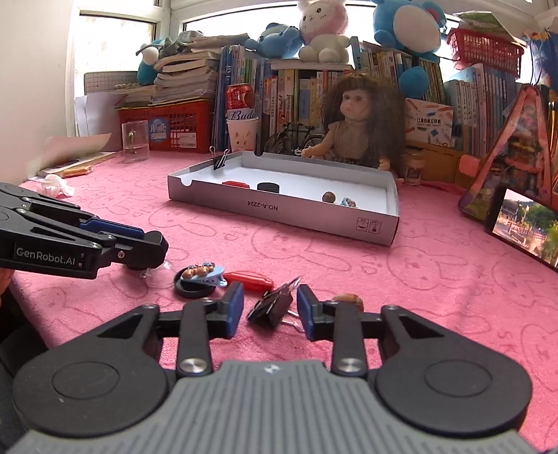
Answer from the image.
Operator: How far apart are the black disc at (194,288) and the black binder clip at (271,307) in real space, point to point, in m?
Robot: 0.064
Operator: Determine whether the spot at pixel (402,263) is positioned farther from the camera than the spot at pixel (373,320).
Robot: Yes
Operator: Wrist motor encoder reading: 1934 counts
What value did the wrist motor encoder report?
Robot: The wrist motor encoder reported 1934 counts.
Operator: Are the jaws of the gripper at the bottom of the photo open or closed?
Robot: The jaws are open, with a gap between the fingers.
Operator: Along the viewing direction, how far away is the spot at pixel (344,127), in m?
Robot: 0.516
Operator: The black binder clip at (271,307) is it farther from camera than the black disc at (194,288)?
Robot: No
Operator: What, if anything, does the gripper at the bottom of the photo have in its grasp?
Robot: It doesn't appear to be gripping anything, though a black binder clip lies near its fingertips.
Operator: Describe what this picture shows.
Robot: A gripper reaches over a pink patterned table with small items and a shallow open box on it, with a doll, books and plush toys behind and another robot gripper at the left.
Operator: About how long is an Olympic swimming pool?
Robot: 50 metres
